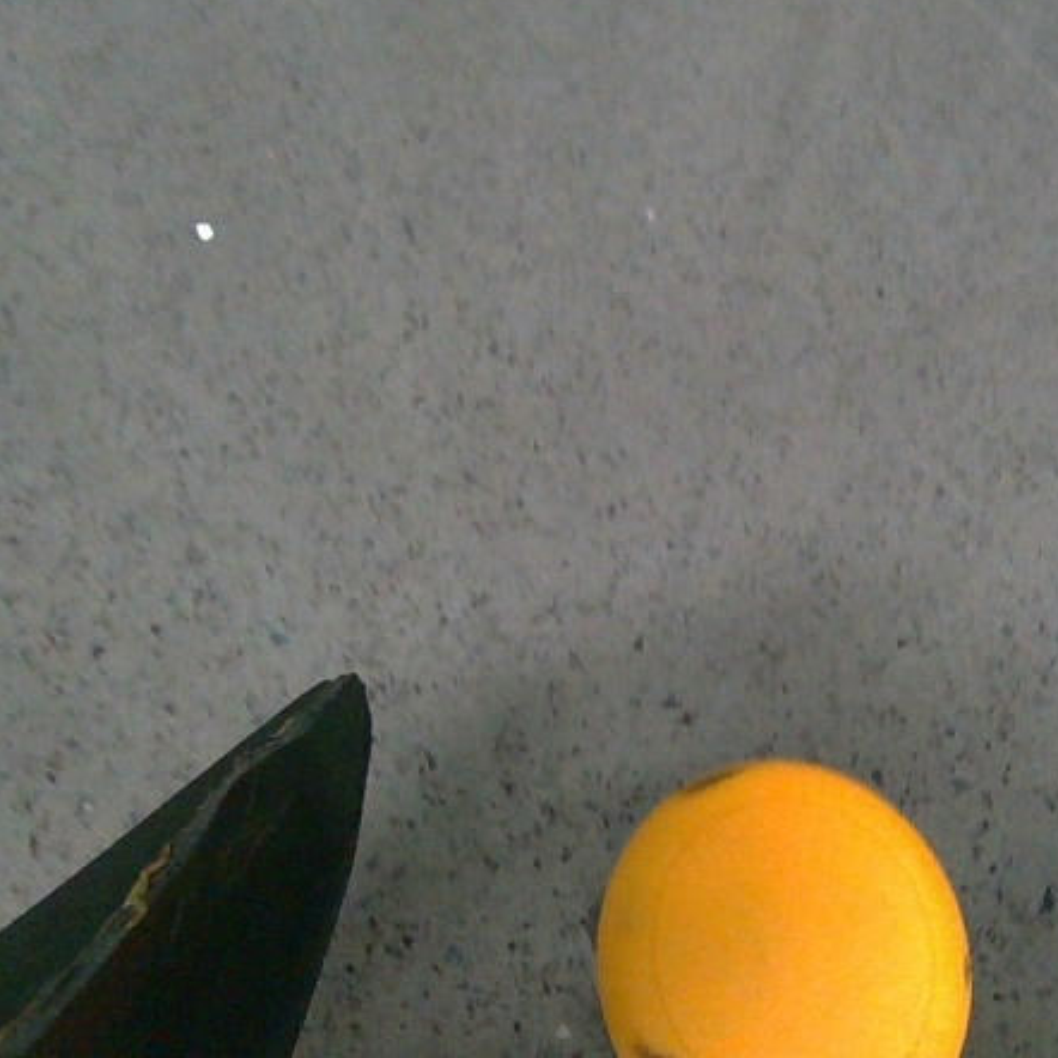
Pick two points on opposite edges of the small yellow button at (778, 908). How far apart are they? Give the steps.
Physical size ≈ 3.6 cm
Opposite edges: (602, 908), (961, 908)
Apparent size = 961 - 602 = 359 px
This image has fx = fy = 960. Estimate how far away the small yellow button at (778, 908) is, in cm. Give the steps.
Distance = focal length · physical size / apparent size = 960 · 3.6 / 359 = 9.6 cm
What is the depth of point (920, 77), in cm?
32.4
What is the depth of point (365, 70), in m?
0.29
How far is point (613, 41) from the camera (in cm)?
31.6
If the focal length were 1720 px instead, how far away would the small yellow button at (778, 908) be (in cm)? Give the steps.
Distance = focal length · physical size / apparent size = 1720 · 3.6 / 359 = 17.2 cm
